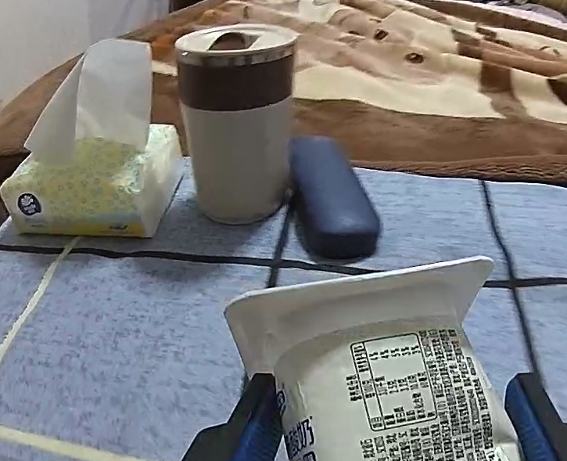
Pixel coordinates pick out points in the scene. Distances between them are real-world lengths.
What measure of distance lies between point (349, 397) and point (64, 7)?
1860mm

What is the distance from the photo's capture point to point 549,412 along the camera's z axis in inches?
3.34

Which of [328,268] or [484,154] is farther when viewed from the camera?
[484,154]

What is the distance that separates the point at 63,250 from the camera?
0.35m

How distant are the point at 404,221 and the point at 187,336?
185 millimetres

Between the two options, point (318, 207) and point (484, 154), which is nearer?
point (318, 207)

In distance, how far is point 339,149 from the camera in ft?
1.35

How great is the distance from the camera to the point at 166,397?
0.24 m

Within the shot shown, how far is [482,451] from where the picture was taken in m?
0.08

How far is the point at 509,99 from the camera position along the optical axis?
0.75m

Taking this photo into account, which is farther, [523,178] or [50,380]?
[523,178]

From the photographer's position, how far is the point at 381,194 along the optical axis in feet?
1.28

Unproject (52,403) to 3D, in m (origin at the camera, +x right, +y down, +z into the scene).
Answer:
(-0.135, 0.092, 0.238)

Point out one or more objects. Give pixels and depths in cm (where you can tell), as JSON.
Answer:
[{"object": "blue cloth-covered table", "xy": [91, 359], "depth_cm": 26.4}, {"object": "dark blue glasses case", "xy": [333, 207]}, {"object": "crumpled white yogurt cup", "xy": [396, 414], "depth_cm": 8.8}, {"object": "tissue pack", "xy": [91, 179], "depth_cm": 33.2}, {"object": "brown blanket", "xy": [560, 109], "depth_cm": 72.4}]

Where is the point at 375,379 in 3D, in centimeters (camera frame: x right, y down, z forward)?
(1.8, 3.0, 9.1)

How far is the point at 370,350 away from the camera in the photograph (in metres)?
0.10

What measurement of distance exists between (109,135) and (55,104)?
0.05m

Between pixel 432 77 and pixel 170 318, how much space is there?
0.70m
